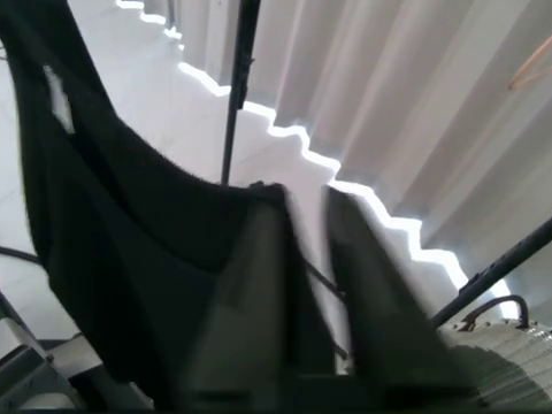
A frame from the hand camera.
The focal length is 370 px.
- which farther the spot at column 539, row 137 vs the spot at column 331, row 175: the spot at column 331, row 175
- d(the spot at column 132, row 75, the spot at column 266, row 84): 2 ft
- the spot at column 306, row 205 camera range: 5 ft
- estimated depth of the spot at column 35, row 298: 3 ft
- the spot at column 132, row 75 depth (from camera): 6 ft
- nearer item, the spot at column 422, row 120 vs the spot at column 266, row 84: the spot at column 422, row 120
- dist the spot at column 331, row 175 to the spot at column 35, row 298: 4 ft
